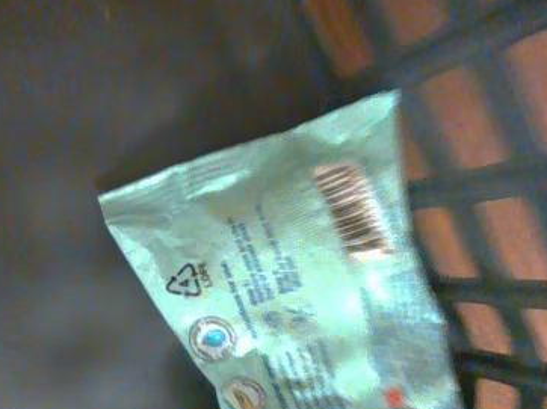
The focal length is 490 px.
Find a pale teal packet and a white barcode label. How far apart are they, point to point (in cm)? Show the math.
Pale teal packet: pixel (262, 230), depth ≈ 13.1 cm
White barcode label: pixel (339, 178), depth ≈ 13.3 cm
Difference across the image ≈ 2.5 cm
Depth difference = 13.3 − 13.1 = 0.2 cm
Total distance = √(difference across the image² + depth difference²) = √(2.5² + 0.2²) = 2.5 cm
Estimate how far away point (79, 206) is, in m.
0.140
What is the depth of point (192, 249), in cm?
13.3
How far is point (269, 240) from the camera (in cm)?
13.1
